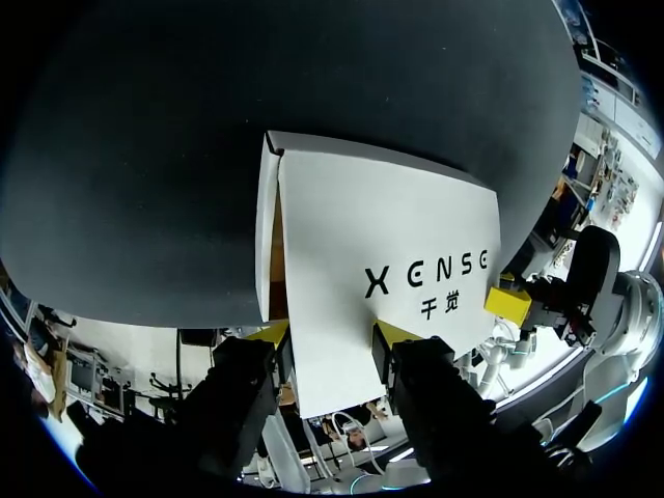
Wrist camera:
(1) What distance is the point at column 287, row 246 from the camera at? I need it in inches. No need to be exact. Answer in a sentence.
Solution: Measured from the camera, the point at column 287, row 246 is 4 inches away.
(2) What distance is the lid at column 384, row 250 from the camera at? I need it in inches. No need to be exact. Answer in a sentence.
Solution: Measured from the camera, the lid at column 384, row 250 is 5 inches away.
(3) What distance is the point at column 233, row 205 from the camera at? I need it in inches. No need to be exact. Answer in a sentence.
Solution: Measured from the camera, the point at column 233, row 205 is 5 inches away.
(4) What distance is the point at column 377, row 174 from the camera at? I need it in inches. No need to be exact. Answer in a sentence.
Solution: Measured from the camera, the point at column 377, row 174 is 4 inches away.
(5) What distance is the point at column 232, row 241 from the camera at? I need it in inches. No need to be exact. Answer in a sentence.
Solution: Measured from the camera, the point at column 232, row 241 is 6 inches away.
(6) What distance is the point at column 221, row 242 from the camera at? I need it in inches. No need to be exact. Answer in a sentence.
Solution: Measured from the camera, the point at column 221, row 242 is 6 inches away.
